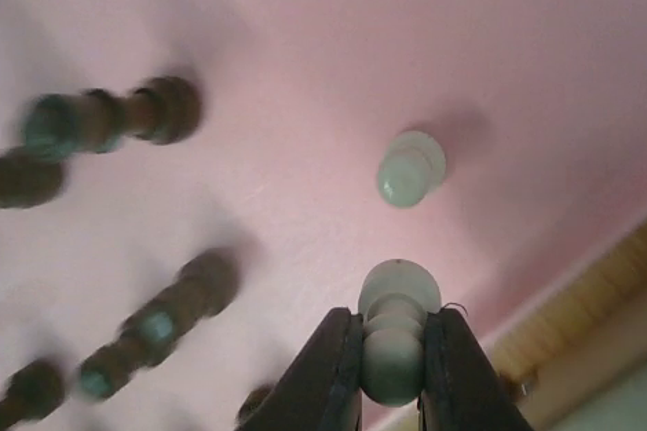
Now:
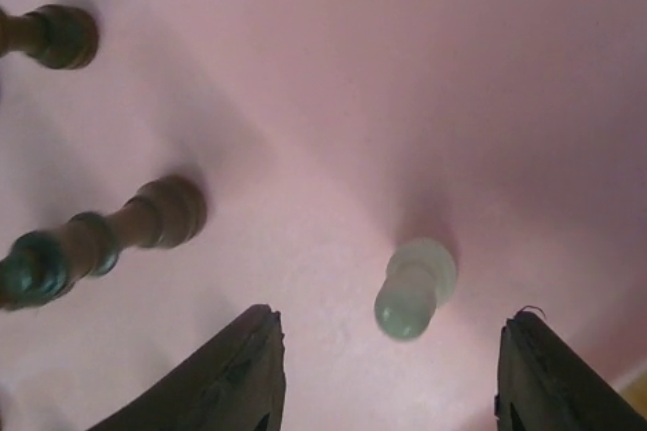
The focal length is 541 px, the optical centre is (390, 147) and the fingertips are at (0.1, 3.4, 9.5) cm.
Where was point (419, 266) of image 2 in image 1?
[415, 150]
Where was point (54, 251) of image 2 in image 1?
[74, 116]
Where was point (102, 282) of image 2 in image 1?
[96, 180]
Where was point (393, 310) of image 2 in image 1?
[393, 181]
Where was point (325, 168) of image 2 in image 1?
[318, 72]
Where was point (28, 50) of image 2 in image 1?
out of view
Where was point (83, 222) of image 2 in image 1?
[97, 96]
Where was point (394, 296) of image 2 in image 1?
[394, 169]
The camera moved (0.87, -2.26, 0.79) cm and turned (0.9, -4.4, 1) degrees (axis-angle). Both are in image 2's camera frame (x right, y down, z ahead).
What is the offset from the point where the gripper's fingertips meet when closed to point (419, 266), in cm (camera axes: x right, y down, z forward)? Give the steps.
In image 1: (415, 150)
Lens distortion: small
With the camera's turn undone = (415, 150) rotated by (-0.9, 4.4, -1) degrees = (457, 158)
Shift in y = 158 - 266 = -108 px
Pixels from centre = 158 - 147 = 11 px
Depth = (focal length * move down - pixels from centre * move ahead) / shift = (541 * (-2.26) - 11 * 0.79) / (-108) = (-1222.66 - 8.69) / (-108) = -1231.35 / (-108) = 11.4 cm
Right of the camera = (x - centre x) * depth / focal length = (419 - 390) * 11.4 / 541 = 0.6 cm
Down from the camera = (y - centre y) * depth / focal length = (266 - 147) * 11.4 / 541 = 2.5 cm
Offset = (right, down, depth) - fingertips = (0.6, 2.5, 11.4) - (0.1, 3.4, 9.5) = (0.5, -0.9, 1.9) cm
Is that point where the fingertips would close? no
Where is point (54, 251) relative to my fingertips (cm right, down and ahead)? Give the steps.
In image 1: (74, 116)
Lens distortion: small
With the camera's turn undone = (74, 116) rotated by (-0.9, 4.4, -1) degrees = (127, 131)
Shift in y = 131 - 251 = -120 px
Pixels from centre = 131 - 147 = -16 px
Depth = (focal length * move down - pixels from centre * move ahead) / shift = (541 * (-2.26) - (-16) * 0.79) / (-120) = (-1222.66 - (-12.64)) / (-120) = -1210.02 / (-120) = 10.1 cm
Right of the camera = (x - centre x) * depth / focal length = (54 - 390) * 10.1 / 541 = -6.3 cm
Down from the camera = (y - centre y) * depth / focal length = (251 - 147) * 10.1 / 541 = 1.9 cm
Offset = (right, down, depth) - fingertips = (-6.3, 1.9, 10.1) - (0.1, 3.4, 9.5) = (-6.4, -1.5, 0.6) cm
Is that point where the fingertips would close? no
